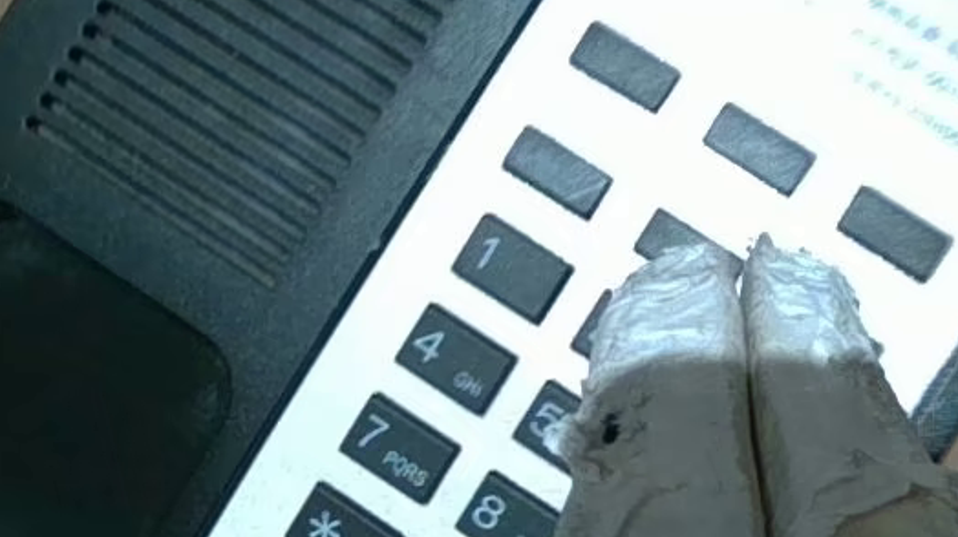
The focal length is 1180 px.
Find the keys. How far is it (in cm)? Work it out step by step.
Position in the image: (485, 369)
Endpoints: (412, 331), (499, 389)
Size in the image = sqrt((499 - 412)**2 + (389 - 331)**2) = 105 px
True size ~ 1.5 cm
Depth = focal length * true size / size in the image = 1180 * 1.5 / 105 = 16.9 cm
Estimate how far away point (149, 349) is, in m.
0.174
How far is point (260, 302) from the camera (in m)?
0.166
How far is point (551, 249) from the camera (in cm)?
16.4
